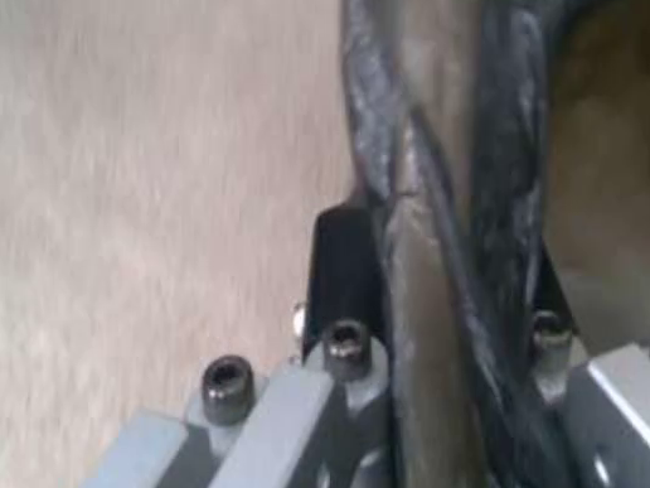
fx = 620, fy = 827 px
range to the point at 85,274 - 17.7 in
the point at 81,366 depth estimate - 16.9 in
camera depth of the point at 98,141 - 19.0 in
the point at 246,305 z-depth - 16.7 in
